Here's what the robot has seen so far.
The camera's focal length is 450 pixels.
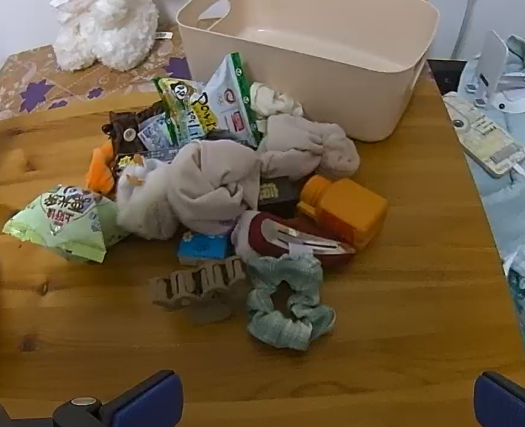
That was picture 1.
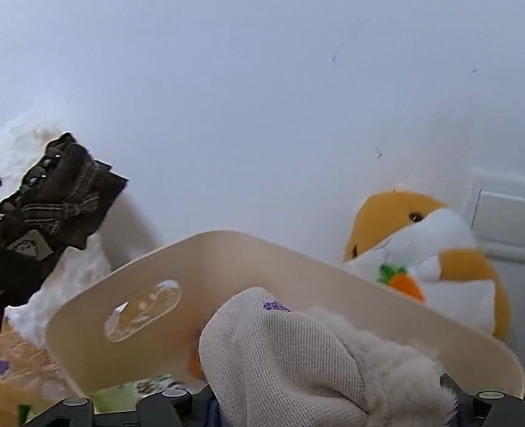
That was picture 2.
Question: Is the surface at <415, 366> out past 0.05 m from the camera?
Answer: Yes.

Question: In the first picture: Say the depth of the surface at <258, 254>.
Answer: Approx. 0.400 m.

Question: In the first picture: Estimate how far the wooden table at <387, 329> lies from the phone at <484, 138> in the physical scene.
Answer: Approx. 0.346 m.

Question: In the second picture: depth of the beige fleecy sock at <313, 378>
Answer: Approx. 0.101 m.

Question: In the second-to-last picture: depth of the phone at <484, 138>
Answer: Approx. 0.574 m.

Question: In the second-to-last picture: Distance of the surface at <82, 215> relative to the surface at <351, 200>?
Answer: Approx. 0.256 m.

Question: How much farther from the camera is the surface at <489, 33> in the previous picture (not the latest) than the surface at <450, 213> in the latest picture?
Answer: 0.207 m.

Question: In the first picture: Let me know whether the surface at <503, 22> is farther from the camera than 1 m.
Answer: No.

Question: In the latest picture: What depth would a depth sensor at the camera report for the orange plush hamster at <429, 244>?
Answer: Approx. 0.343 m.

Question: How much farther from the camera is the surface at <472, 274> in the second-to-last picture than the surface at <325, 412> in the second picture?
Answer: 0.317 m.

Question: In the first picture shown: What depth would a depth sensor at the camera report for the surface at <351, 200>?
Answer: Approx. 0.426 m.

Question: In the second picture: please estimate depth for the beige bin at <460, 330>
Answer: Approx. 0.275 m.

